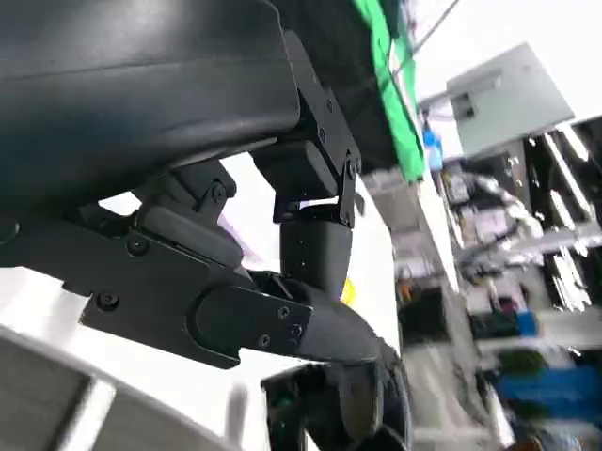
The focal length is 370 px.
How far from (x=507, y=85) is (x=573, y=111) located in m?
0.285

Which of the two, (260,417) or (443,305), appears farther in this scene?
(443,305)

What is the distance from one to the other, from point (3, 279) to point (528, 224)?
2656mm

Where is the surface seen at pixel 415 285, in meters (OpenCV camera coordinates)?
(0.835, 0.448, 2.832)

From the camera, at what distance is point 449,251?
5.364ft

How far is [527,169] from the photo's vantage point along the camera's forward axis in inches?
180.40

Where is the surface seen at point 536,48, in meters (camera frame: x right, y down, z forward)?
(1.217, -0.948, 1.932)

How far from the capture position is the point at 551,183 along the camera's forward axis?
4419 mm

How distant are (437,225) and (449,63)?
3.569ft

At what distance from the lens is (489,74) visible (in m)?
1.460

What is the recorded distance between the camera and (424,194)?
1.314m

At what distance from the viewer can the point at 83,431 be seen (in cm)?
90.6

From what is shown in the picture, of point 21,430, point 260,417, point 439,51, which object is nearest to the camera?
point 260,417

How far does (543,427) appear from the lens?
4361 millimetres

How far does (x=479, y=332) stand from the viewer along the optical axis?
493.7cm

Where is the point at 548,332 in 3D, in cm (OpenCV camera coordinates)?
(296.7, 129.4, 447.8)

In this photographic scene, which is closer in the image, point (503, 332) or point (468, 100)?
point (468, 100)

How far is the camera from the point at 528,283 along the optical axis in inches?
182.53

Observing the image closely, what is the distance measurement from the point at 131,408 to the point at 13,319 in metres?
1.051

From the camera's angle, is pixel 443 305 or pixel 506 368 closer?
pixel 443 305

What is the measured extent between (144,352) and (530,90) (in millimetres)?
1586

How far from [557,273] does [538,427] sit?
1.858 meters

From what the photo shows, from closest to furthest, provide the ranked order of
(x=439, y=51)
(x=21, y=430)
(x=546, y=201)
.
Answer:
(x=21, y=430), (x=439, y=51), (x=546, y=201)
